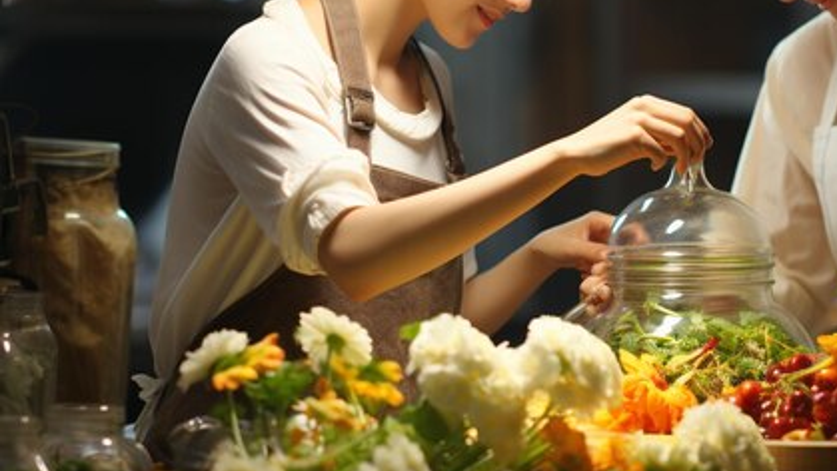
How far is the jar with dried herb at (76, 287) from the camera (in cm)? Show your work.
Endpoints: (74, 139), (86, 403)
True span ≈ 34.8 cm
Apparent span = sqrt((86 - 74)^2 + (403 - 139)^2) = 264 px
Focal length ≈ 1890 px
Distance = focal length * true span / apparent span = 1890 * 34.8 / 264 = 249.1 cm
